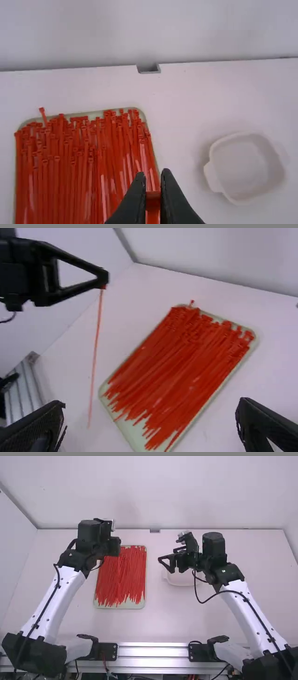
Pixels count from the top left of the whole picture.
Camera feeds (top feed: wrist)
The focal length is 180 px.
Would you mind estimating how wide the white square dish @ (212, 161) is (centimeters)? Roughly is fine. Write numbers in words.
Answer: Fifteen centimetres.
